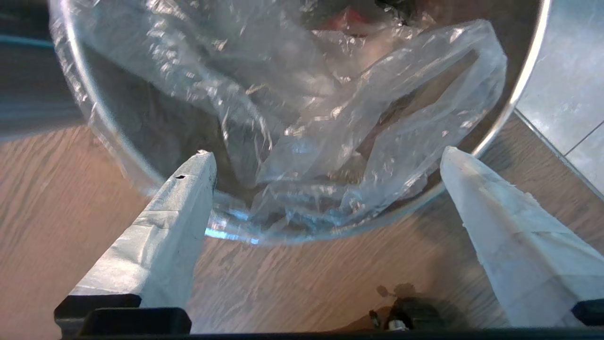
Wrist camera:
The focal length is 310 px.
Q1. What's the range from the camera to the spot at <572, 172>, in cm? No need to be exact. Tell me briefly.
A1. The spot at <572, 172> is at a depth of 49 cm.

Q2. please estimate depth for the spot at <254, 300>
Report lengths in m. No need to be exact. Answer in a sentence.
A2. The spot at <254, 300> appears at a camera distance of 0.55 m.

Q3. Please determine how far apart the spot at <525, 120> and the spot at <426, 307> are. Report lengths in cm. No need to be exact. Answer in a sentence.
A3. The segment joining the spot at <525, 120> and the spot at <426, 307> has a length of 34 cm.

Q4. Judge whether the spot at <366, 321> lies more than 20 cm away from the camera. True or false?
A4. true

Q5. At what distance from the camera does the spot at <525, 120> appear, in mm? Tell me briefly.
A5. The depth of the spot at <525, 120> is 458 mm.

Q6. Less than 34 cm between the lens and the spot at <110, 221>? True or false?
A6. false

